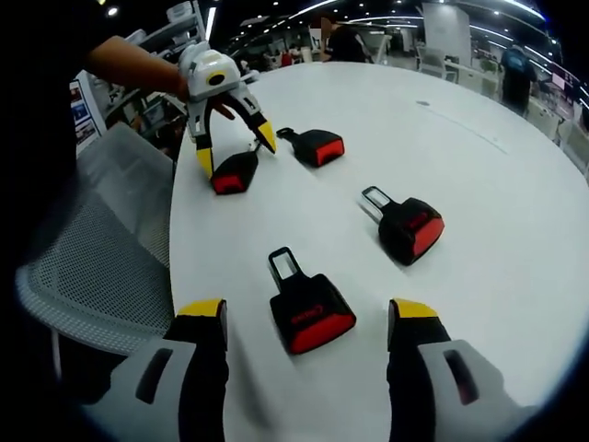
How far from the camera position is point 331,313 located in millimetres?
115

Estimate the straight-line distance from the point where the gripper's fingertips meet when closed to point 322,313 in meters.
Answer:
0.01

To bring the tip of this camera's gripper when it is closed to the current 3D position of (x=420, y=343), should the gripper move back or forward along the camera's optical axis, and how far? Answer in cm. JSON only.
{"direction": "back", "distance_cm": 6.9}

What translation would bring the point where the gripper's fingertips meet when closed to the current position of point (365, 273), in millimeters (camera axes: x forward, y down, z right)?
(30, -14, 52)

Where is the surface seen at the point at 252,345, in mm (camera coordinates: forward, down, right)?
(131, 104, -39)

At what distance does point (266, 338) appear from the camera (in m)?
0.13

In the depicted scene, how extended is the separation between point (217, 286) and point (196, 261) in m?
0.05

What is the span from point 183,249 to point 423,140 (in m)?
0.41

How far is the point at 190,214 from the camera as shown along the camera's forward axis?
0.26 meters

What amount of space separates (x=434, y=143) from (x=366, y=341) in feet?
1.07

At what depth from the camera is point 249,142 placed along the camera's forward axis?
0.38 m

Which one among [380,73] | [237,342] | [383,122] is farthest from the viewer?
[380,73]

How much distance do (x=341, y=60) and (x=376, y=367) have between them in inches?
70.66

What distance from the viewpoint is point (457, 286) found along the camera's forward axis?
123 millimetres

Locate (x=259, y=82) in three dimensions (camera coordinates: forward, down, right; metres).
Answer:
(1.050, -0.906, -0.278)

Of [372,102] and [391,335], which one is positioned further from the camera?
[372,102]

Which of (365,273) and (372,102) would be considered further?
(372,102)

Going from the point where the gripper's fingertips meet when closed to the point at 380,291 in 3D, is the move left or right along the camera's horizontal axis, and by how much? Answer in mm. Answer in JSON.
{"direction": "right", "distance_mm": 61}

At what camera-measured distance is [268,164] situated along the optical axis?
29.8 centimetres

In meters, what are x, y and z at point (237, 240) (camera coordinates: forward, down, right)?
(0.207, 0.025, -0.069)

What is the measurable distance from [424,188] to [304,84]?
761mm

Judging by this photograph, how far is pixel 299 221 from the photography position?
20.8 centimetres

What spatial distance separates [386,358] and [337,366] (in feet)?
0.12

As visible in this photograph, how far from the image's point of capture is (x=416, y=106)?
389mm

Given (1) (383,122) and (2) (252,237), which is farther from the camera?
(1) (383,122)

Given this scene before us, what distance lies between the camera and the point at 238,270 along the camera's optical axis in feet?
0.60

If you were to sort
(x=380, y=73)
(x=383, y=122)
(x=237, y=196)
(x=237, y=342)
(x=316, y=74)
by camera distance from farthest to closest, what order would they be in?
(x=316, y=74) > (x=380, y=73) > (x=383, y=122) > (x=237, y=196) > (x=237, y=342)
